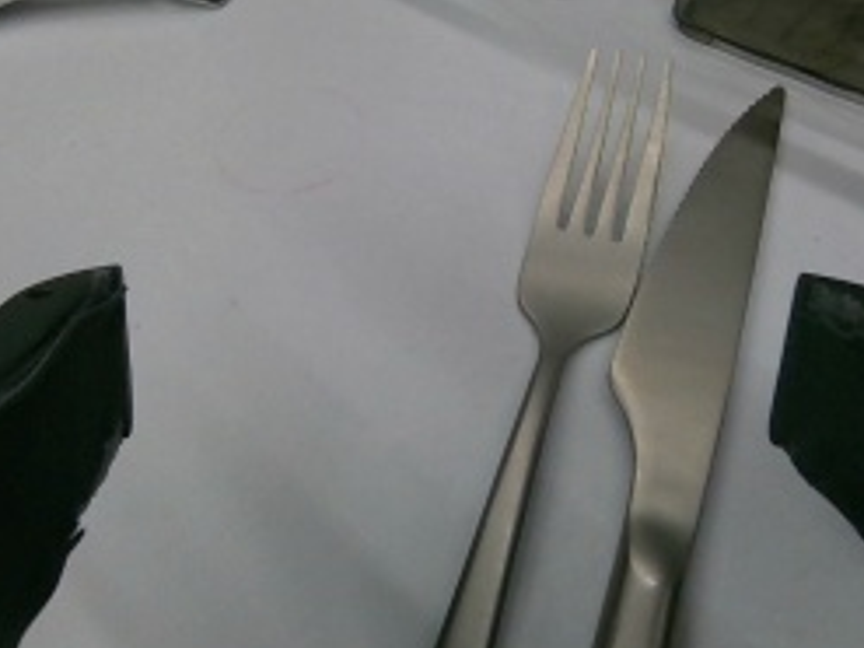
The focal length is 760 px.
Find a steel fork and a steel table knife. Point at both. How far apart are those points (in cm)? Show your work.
Steel fork: pixel (582, 260), depth ≈ 15.9 cm
Steel table knife: pixel (680, 334), depth ≈ 14.5 cm
Offset in the image plane ≈ 2.0 cm
Depth offset = 15.9 − 14.5 = 1.4 cm
Total distance = √(offset in the image plane² + depth offset²) = √(2.0² + 1.4²) = 2.4 cm
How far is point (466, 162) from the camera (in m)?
0.182
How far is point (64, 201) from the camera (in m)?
0.192
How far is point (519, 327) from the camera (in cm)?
15.2
